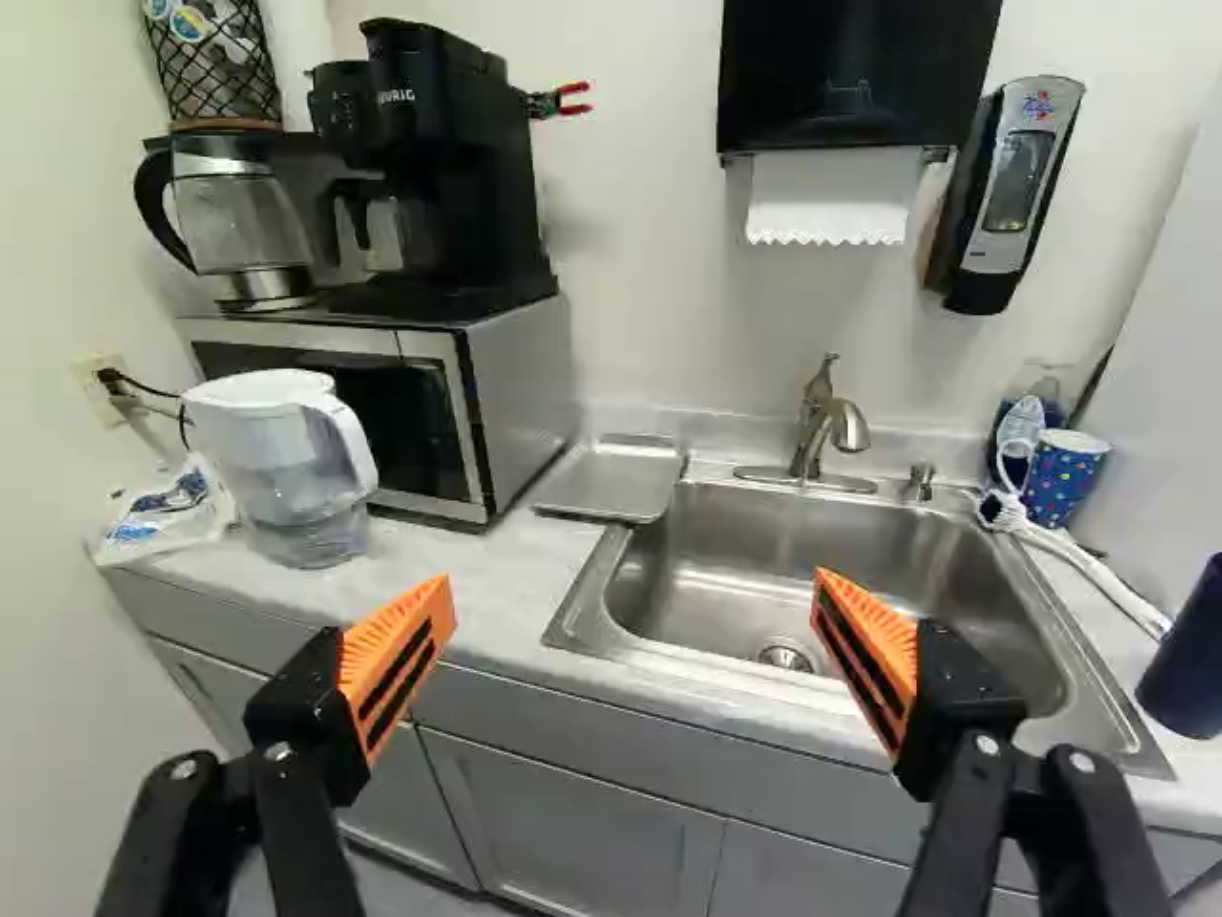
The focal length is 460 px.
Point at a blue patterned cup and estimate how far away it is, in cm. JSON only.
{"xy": [1066, 463], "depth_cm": 65.5}
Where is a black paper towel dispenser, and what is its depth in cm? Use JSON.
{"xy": [816, 71], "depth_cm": 50.4}
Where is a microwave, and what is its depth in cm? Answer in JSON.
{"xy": [464, 405], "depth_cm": 61.1}
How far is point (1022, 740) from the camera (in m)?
0.426
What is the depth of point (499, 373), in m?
0.676
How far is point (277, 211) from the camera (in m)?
0.680
